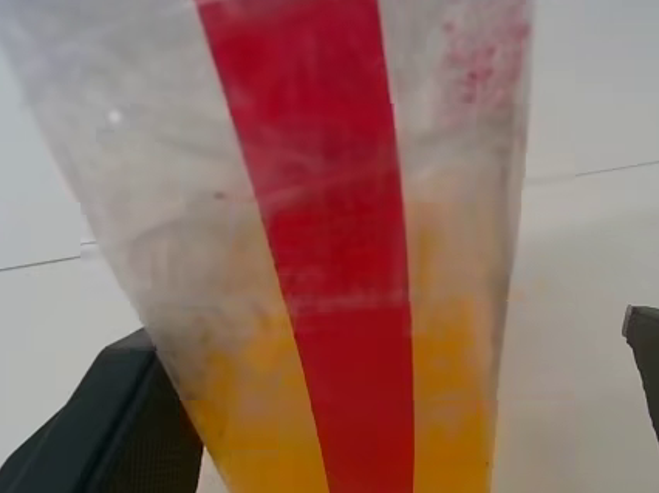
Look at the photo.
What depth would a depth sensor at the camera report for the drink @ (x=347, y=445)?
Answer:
6.9 cm.
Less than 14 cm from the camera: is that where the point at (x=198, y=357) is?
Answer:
Yes.
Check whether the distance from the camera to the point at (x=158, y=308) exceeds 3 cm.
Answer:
Yes.
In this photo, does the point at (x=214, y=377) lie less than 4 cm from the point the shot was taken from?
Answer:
No.
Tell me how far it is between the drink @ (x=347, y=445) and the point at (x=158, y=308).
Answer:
2.7 cm.
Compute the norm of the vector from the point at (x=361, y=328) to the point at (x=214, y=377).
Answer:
1.9 cm.
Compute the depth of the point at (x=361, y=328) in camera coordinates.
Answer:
6.1 cm.
